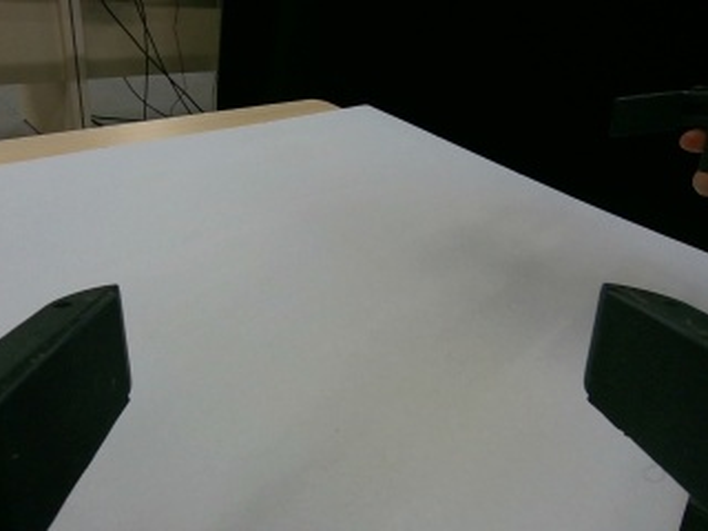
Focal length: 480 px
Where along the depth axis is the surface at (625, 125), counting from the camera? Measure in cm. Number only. 32.5
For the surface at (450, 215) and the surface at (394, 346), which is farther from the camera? surface at (450, 215)
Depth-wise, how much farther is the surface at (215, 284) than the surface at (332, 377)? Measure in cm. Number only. 4.6
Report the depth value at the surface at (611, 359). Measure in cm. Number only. 9.0
